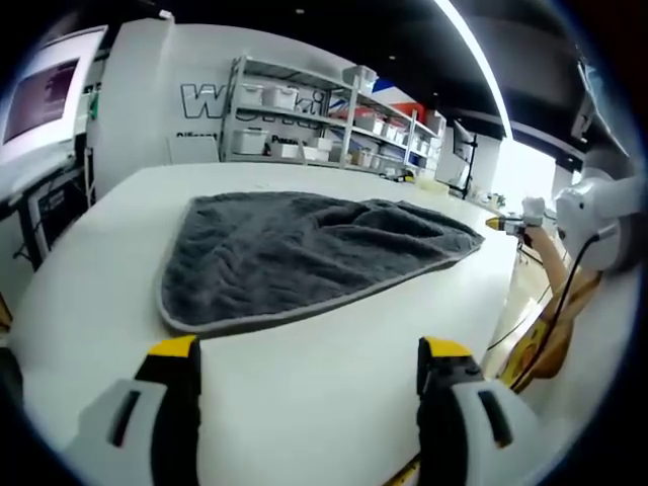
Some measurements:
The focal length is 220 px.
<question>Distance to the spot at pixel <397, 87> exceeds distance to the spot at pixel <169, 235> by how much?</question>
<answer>324.5 cm</answer>
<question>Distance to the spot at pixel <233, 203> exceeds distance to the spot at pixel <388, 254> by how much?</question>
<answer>7.9 cm</answer>
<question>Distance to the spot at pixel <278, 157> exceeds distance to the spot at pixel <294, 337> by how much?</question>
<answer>210.0 cm</answer>
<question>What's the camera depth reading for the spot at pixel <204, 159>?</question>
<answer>154.2 cm</answer>
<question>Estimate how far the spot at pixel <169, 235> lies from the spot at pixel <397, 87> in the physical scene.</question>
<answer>503.8 cm</answer>
